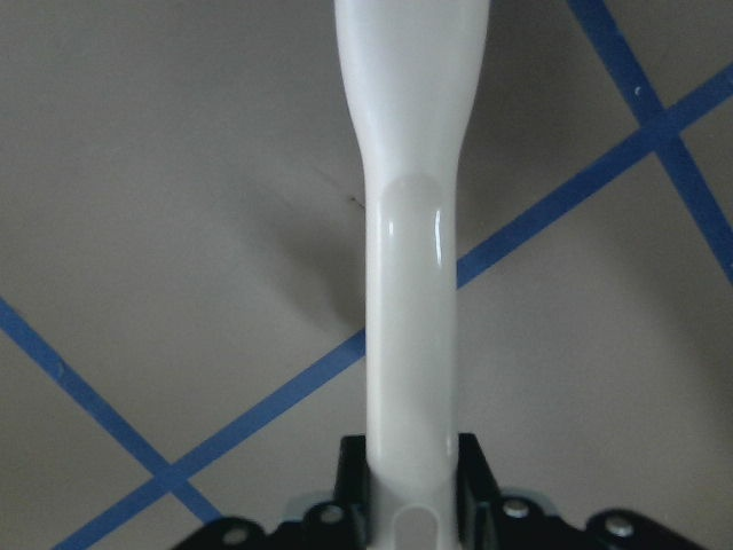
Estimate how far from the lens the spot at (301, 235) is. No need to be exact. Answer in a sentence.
In this image, the depth of the spot at (301, 235) is roughly 198 mm.
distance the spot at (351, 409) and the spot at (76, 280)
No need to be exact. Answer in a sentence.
The direct distance between the spot at (351, 409) and the spot at (76, 280) works out to 118 mm.
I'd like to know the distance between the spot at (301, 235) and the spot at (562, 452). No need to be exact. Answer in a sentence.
The spot at (562, 452) lies at a distance from the spot at (301, 235) of about 142 mm.
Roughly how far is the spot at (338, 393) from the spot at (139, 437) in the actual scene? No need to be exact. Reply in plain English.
Straight-line distance, the spot at (338, 393) to the spot at (139, 437): 86 mm.
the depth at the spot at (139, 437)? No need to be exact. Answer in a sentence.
Looking through the camera, the spot at (139, 437) is about 221 mm away.
